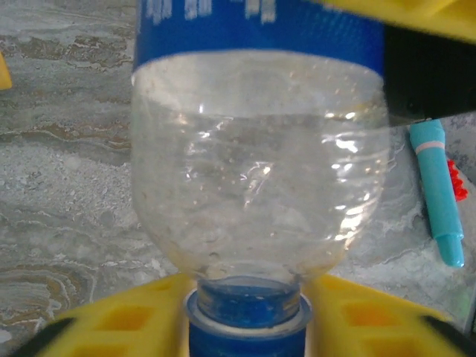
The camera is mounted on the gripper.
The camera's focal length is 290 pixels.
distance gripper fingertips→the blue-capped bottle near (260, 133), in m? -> Roughly 0.057m.
